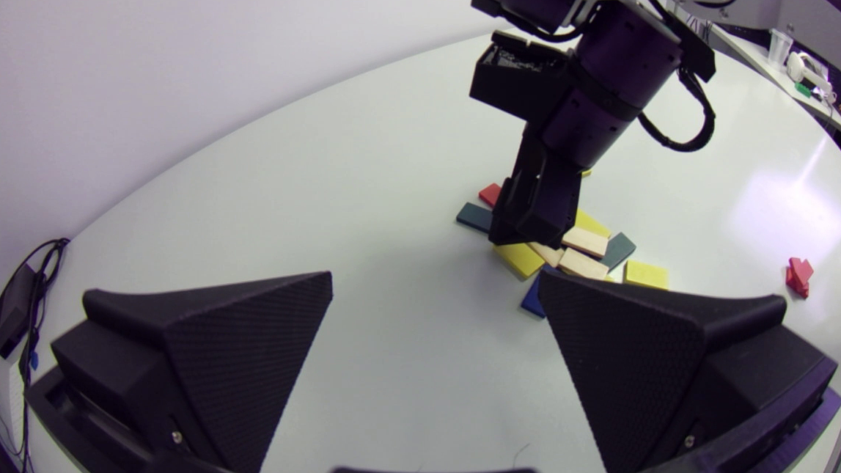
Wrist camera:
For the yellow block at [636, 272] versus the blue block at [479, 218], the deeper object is the blue block.
